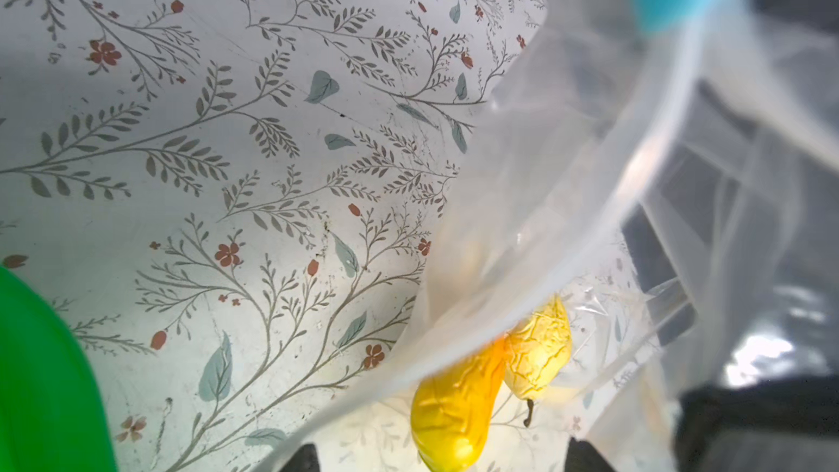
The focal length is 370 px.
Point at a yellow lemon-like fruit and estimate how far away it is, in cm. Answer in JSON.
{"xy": [451, 409], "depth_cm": 18.6}
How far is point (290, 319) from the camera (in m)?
0.222
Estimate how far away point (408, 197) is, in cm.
29.6
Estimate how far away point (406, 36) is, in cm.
33.2
